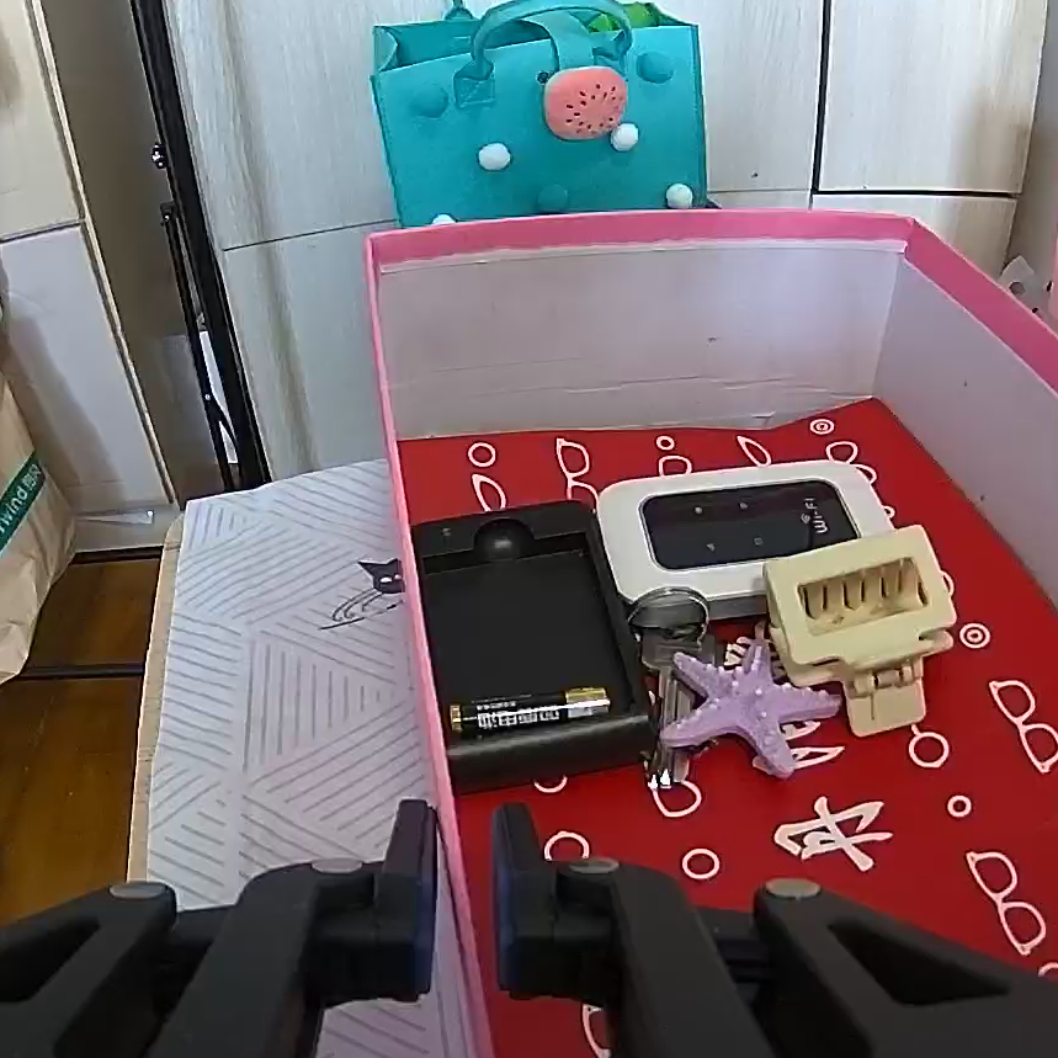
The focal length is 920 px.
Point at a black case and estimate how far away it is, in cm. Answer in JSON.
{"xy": [519, 601], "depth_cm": 28.1}
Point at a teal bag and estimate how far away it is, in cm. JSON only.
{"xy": [553, 101], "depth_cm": 70.9}
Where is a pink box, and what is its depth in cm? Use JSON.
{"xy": [642, 318], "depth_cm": 32.0}
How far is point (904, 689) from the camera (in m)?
0.243
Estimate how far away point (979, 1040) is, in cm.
6.0
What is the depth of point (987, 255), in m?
1.103
